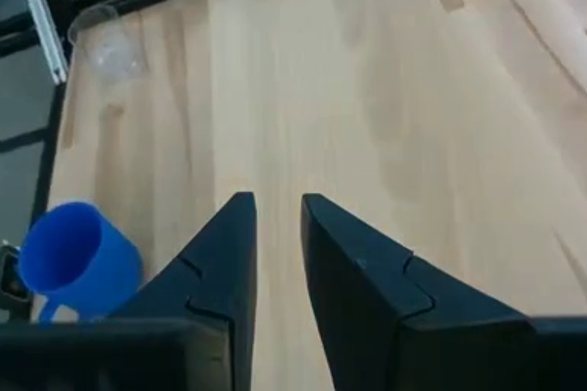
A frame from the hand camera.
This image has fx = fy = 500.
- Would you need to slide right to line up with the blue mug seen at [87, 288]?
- no
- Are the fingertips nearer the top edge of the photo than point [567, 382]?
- yes
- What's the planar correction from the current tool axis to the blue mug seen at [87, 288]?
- 0.146 m to the left, then 0.224 m down
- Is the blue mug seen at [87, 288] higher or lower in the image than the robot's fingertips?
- lower
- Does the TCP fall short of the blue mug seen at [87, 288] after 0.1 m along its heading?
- yes
